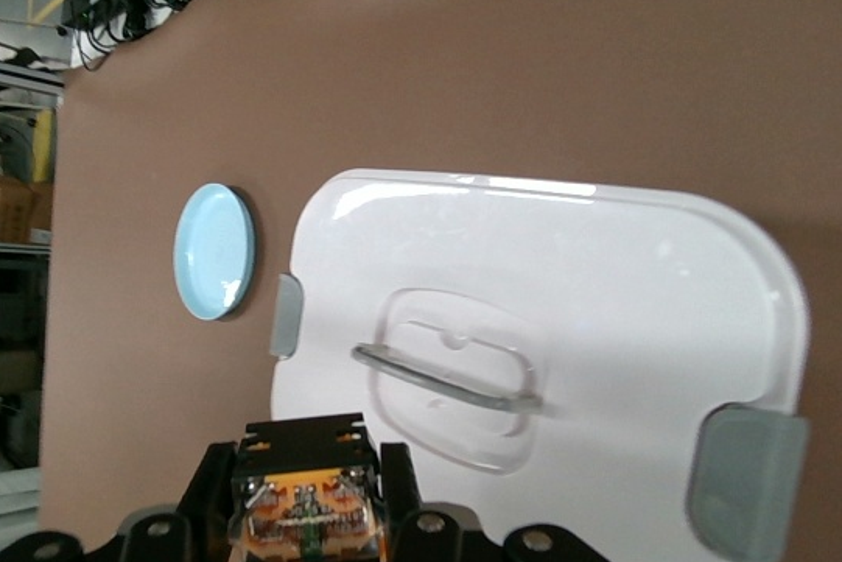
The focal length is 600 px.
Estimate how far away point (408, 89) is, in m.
0.60
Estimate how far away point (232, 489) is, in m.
0.14
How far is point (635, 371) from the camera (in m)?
0.28
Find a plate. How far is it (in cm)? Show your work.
Position in the image: (214, 237)
Opposite edges: (214, 184), (214, 318)
Size in the image = 318 - 184 = 134 px
Physical size: about 17.9 cm
Distance = focal length * physical size / size in the image = 600 * 17.9 / 134 = 80.1 cm
